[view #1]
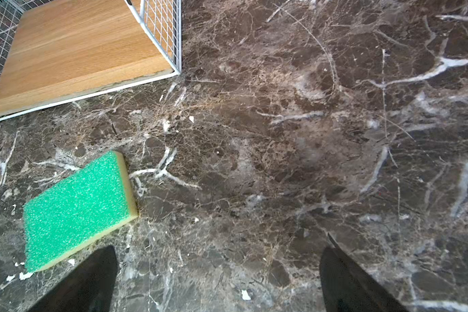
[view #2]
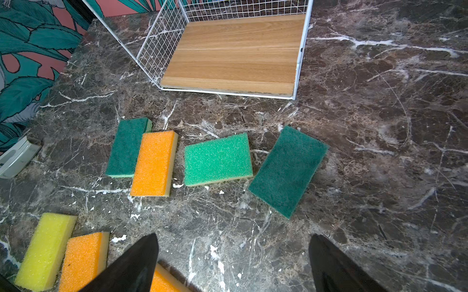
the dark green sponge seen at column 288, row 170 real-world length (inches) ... 4
